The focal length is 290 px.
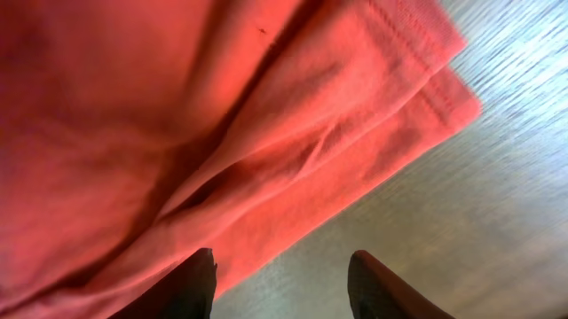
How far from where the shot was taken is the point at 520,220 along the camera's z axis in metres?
0.18

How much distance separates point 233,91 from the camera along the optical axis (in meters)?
0.14

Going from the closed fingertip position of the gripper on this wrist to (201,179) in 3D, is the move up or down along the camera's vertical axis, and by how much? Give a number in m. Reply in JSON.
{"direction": "up", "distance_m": 0.024}

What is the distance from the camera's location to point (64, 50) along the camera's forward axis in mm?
143

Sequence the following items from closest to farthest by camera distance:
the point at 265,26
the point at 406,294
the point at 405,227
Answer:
1. the point at 406,294
2. the point at 265,26
3. the point at 405,227

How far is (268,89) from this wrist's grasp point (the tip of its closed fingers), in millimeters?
78

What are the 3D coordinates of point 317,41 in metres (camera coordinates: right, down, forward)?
(0.015, -0.050, 0.121)

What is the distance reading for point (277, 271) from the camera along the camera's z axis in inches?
8.27

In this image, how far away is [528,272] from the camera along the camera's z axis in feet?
0.64

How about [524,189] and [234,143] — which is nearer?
[234,143]

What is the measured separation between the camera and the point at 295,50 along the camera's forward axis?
0.12 meters

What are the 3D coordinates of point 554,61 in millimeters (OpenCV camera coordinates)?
(127, -45, 133)

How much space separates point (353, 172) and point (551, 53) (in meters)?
0.10

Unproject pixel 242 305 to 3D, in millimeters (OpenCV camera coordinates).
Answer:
(-31, 118, 231)

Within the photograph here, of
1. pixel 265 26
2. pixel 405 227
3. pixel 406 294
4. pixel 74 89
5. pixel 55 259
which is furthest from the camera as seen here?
pixel 55 259

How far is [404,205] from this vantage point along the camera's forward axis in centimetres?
17.6

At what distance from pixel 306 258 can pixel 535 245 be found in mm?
149

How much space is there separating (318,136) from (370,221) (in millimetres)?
74

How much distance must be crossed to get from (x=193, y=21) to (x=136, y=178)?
10.0cm

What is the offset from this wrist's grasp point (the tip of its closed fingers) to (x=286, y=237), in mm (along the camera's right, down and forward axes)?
(3, 15, 89)

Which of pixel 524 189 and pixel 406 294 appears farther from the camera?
pixel 524 189

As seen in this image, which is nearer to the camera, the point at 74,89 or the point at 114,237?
the point at 74,89

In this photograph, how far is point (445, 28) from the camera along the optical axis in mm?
121

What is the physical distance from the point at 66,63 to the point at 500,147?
23.3 centimetres

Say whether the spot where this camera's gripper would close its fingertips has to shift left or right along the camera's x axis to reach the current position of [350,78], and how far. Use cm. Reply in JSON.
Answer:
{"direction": "right", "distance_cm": 3.0}

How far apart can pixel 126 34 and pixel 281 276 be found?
0.18 meters

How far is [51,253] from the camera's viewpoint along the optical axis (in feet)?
0.70
